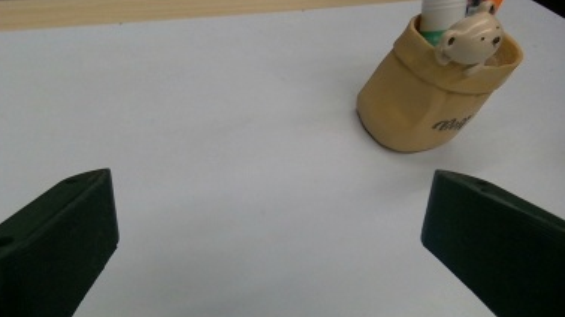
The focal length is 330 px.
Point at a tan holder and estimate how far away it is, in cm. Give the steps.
Pixel: (420, 99)
Opposite edges: (394, 48), (475, 114)
Span in the image = √((475 − 394)² + (114 − 48)²) = 104 px
Real span ≈ 7.4 cm
Depth = focal length × real span ÷ span in the image = 330 × 7.4 ÷ 104 = 23.5 cm
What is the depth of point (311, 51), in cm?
31.8
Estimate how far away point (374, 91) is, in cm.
24.3
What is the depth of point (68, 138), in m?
0.21
